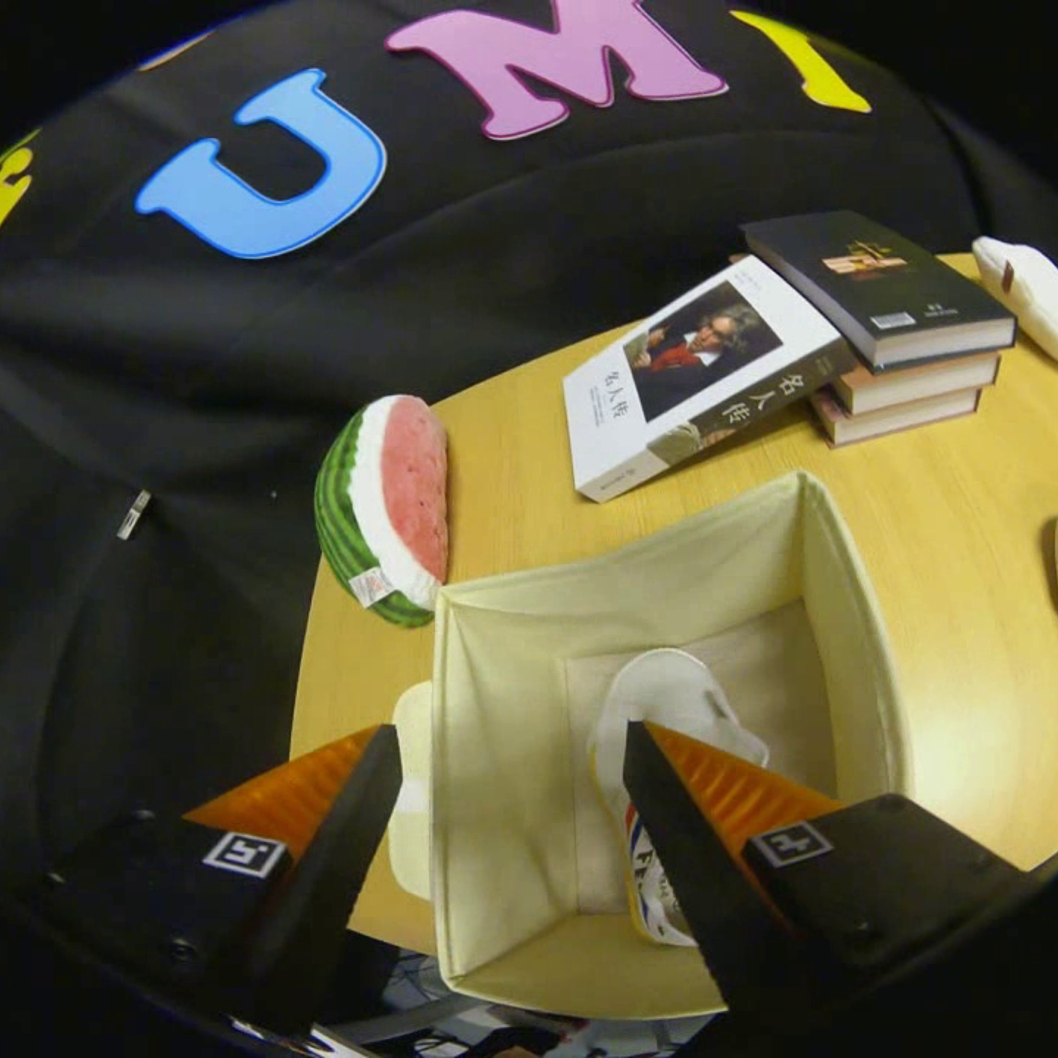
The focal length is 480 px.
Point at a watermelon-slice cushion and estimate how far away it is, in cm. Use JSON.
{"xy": [384, 507], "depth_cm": 46.1}
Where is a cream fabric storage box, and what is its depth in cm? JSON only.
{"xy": [839, 588], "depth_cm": 17.6}
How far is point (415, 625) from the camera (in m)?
0.498
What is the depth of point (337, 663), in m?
0.571
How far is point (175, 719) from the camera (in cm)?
67.4
